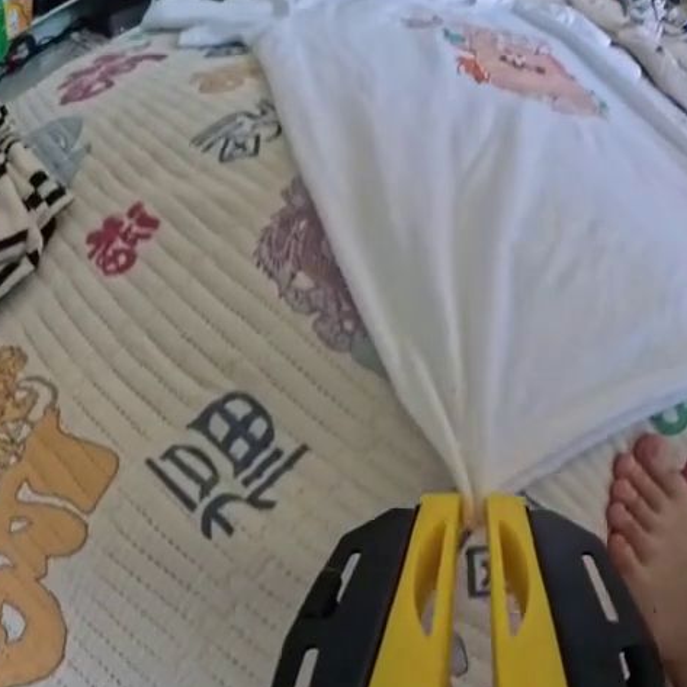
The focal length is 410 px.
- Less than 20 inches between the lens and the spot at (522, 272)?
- Yes.
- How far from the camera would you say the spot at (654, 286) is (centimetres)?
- 28.4 centimetres.
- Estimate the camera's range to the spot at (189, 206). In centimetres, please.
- 28.7 centimetres.
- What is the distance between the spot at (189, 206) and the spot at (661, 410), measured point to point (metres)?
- 0.376 metres.
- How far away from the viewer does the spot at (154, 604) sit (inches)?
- 6.8 inches.
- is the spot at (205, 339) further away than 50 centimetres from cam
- No.
